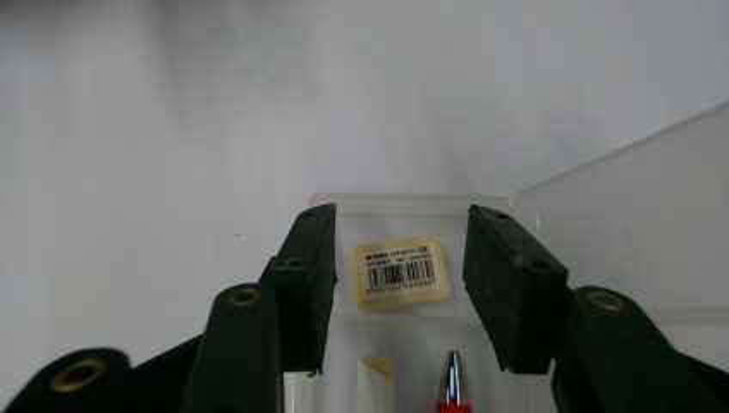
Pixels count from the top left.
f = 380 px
> Check: the barcode label seen at <401, 272> nearer than 20 cm to camera? Reply YES or NO.
YES
> Give me the range from the camera to the white paper scrap seen at <375, 379>. Tell me briefly.
Roughly 12.1 cm.
> Quick one: the pen seen at <449, 379> nearer the lens than pixel <186, 90>? Reply YES or NO.
YES
> Less than 9 cm between the lens and the case lid seen at <628, 233>? Reply YES or NO.
NO
> What is the depth separation between pixel <568, 388> and pixel <262, 38>, the farther of the two? Answer in a sentence.
Pixel <262, 38> is 12.3 cm farther back.
> Compare the depth of pixel <18, 219> and pixel <59, 24>. Which is farther? Tell me briefly.
Looks like pixel <59, 24>.
